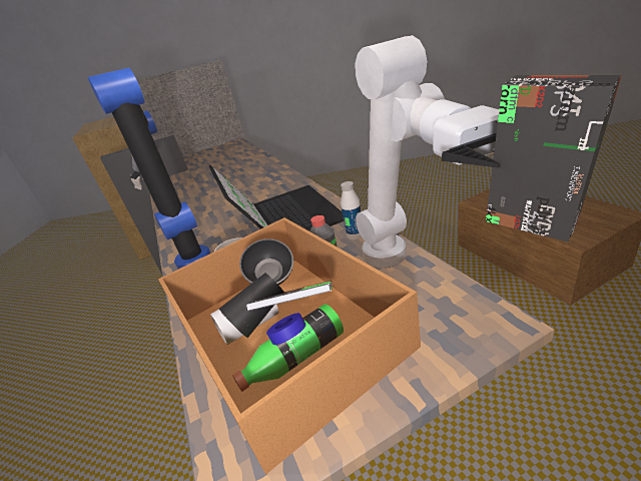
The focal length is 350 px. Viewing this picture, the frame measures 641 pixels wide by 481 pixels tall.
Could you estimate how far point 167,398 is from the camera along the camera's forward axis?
146.5 centimetres

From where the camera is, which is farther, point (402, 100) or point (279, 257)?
point (279, 257)

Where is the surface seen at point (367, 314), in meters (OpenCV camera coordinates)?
(0.089, 0.140, 0.676)

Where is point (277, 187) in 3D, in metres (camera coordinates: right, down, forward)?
(-0.160, -0.198, 1.332)

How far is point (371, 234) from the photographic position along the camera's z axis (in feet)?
2.478

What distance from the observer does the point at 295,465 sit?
1.538 feet

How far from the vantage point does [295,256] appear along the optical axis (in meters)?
0.862

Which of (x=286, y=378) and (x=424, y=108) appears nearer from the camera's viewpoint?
(x=424, y=108)

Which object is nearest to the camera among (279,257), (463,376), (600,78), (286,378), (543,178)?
(600,78)

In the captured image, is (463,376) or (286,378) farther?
(286,378)

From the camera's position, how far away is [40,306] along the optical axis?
228.4 centimetres

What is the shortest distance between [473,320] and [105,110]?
0.806m

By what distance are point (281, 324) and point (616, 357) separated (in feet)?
4.294

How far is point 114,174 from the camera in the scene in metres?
1.644

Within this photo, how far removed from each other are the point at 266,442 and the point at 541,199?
438 millimetres

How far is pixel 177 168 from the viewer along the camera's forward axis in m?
1.754

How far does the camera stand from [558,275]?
1460 mm

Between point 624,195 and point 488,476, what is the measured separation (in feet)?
6.262

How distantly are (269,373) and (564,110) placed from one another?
1.662 ft

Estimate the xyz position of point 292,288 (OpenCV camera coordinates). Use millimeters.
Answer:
(-61, 106, 789)

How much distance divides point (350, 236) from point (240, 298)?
1.344 feet

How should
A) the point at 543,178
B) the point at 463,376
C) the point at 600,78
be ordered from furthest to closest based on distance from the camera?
1. the point at 463,376
2. the point at 543,178
3. the point at 600,78

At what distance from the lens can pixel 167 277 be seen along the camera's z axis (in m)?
0.708
